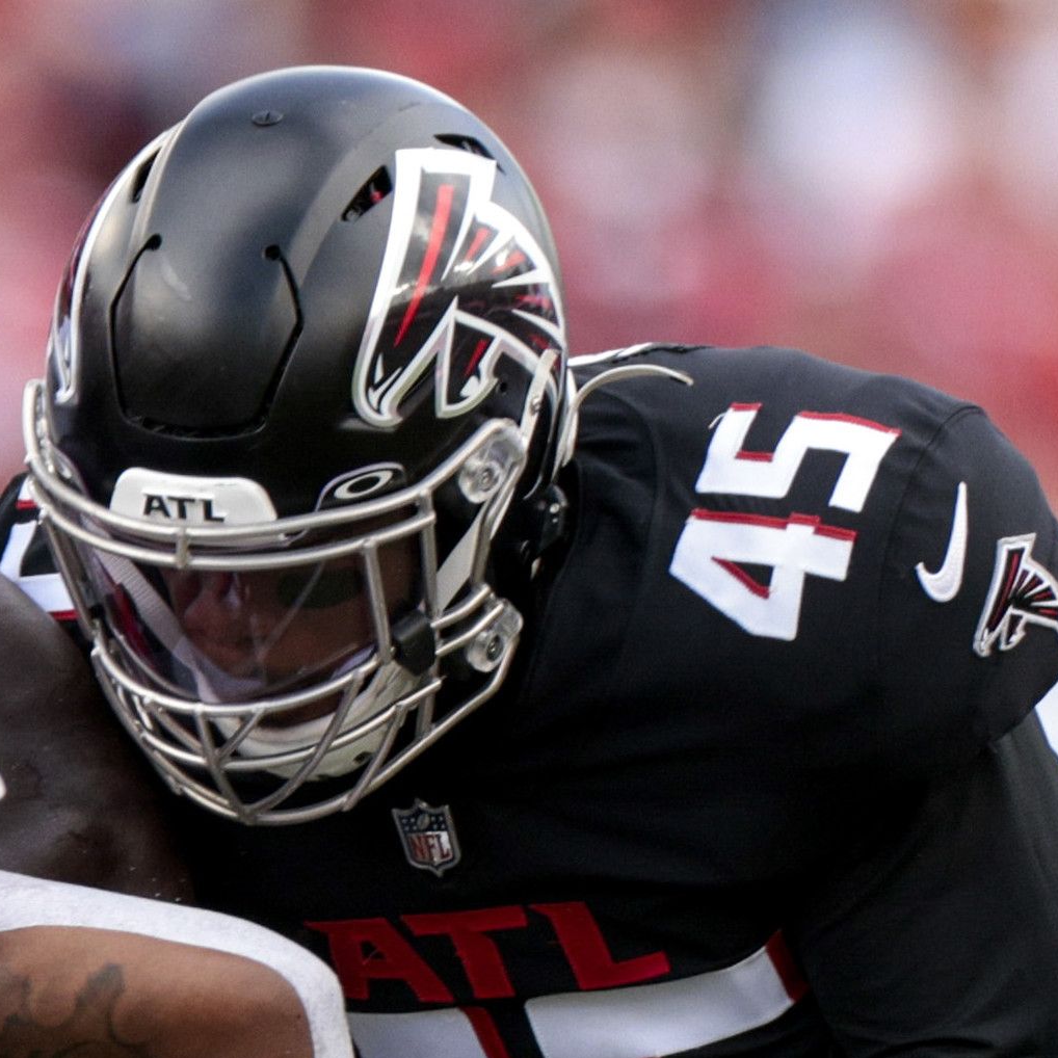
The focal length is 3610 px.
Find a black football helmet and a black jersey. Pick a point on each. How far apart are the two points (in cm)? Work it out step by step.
Black football helmet: pixel (301, 435), depth ~ 144.2 cm
Black jersey: pixel (778, 944), depth ~ 153.9 cm
Offset in the image plane ~ 28.4 cm
Depth offset = 153.9 - 144.2 = 9.7 cm
Distance = sqrt(offset in the image plane**2 + depth offset**2) = sqrt(28.4**2 + 9.7**2) = 30.0 cm
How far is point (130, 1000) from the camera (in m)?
1.37
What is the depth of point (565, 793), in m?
1.51
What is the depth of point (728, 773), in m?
1.48
